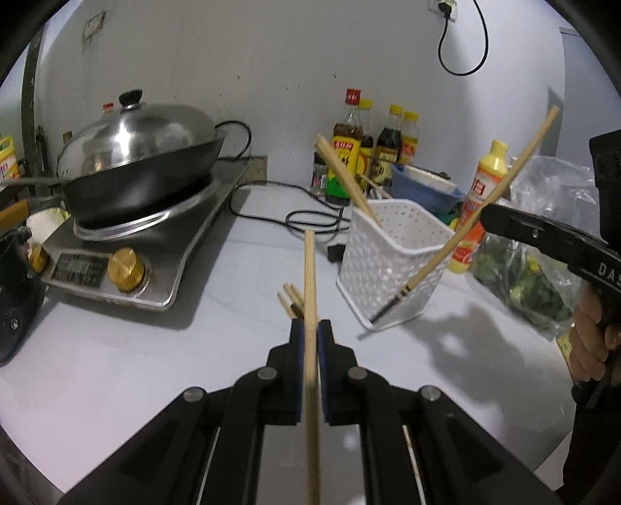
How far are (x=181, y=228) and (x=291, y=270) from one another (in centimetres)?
16.4

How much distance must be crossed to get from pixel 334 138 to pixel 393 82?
0.255 metres

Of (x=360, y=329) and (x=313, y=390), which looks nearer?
(x=313, y=390)

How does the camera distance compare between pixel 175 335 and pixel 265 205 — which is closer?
pixel 175 335

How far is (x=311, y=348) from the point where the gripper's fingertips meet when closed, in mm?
14

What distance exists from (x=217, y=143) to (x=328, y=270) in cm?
25.3

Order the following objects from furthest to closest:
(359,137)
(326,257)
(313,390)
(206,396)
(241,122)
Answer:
(241,122)
(359,137)
(326,257)
(313,390)
(206,396)

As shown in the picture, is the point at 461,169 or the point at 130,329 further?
the point at 461,169

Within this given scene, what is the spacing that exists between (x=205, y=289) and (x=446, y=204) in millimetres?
434

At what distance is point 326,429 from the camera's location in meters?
0.176

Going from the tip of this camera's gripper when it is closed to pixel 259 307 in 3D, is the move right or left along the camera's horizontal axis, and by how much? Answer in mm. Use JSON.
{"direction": "left", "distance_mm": 58}

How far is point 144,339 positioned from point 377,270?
0.273 meters

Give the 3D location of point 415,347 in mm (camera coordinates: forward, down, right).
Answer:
(251, 98, 129)

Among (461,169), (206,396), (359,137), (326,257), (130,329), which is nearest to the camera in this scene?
(206,396)

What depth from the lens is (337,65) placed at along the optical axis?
0.420 m

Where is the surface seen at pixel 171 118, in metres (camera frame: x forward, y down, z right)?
(0.246, -0.204, -0.189)

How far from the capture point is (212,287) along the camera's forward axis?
0.301 m

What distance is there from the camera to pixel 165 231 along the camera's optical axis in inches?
10.00

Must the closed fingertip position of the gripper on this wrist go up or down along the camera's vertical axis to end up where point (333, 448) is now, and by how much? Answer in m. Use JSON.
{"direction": "down", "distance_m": 0.124}

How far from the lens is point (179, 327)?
0.245 metres

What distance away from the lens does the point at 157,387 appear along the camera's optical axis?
0.598ft

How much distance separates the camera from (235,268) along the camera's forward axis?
0.335 meters

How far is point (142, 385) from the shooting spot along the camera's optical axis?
179mm

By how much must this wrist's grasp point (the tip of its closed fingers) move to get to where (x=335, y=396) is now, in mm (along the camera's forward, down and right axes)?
(-59, 10, 10)

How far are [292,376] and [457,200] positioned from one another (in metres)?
0.454

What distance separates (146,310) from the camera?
0.254 metres

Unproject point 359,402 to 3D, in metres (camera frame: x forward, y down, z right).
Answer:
(0.069, 0.046, 0.018)
